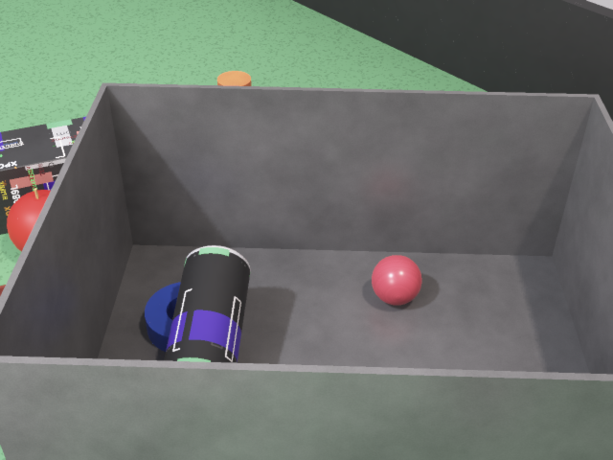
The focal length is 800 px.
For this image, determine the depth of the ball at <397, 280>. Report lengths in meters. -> 0.661 m
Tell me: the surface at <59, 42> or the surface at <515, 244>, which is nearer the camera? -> the surface at <515, 244>
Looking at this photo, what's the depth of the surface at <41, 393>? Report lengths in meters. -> 0.428 m
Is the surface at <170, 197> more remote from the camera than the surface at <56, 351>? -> yep
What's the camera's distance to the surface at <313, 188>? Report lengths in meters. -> 0.701 m
